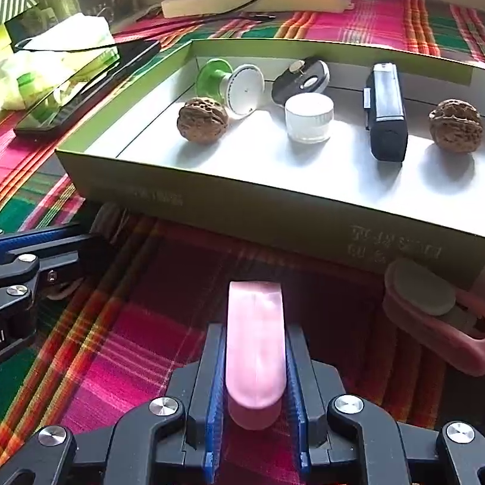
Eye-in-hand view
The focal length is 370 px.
width of the pink holder at 254,310 in scene = 0.7 inches
the pink holder at 254,310 camera range = 4.5 inches
